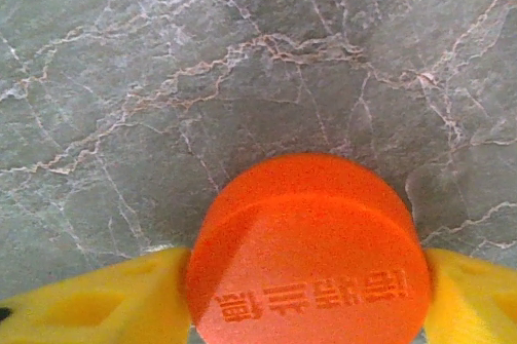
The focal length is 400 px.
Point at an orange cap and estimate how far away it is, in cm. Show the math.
Pixel: (307, 269)
Edge pixels: (190, 260), (423, 260)
Span in pixels = 423 - 190 = 233 px
Actual span ≈ 4.6 cm
Distance = focal length × actual span / span in pixels = 400 × 4.6 / 233 = 7.9 cm
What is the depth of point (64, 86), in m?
0.09
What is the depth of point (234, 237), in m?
0.08
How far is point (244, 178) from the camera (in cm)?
8.6
